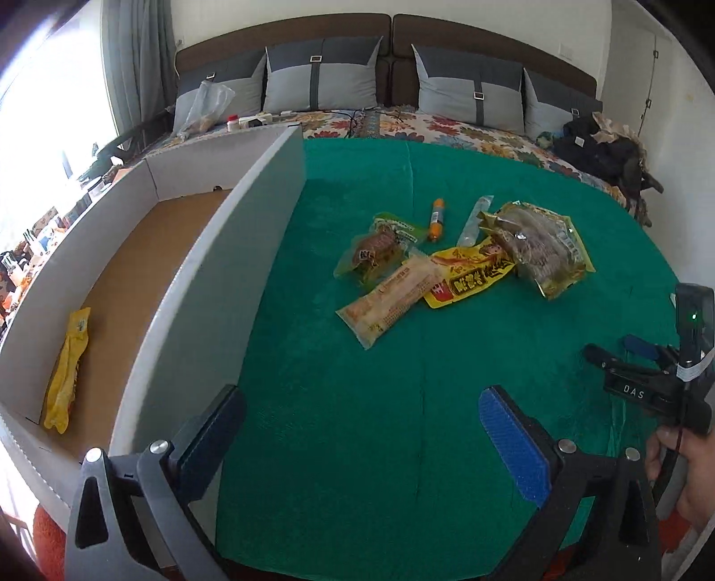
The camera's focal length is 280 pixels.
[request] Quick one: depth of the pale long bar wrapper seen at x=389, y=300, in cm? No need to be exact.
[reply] The camera is 24 cm from the pale long bar wrapper seen at x=389, y=300.
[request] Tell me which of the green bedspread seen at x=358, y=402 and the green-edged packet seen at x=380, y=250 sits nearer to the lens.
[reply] The nearer one is the green bedspread.
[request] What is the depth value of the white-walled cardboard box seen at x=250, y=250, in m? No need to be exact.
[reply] Somewhere near 0.22 m.
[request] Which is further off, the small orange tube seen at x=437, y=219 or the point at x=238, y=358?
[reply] That would be the small orange tube seen at x=437, y=219.
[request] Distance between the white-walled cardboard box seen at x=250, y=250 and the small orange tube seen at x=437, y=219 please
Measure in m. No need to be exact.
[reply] 0.22 m or so.
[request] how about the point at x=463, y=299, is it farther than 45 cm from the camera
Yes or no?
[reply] No.
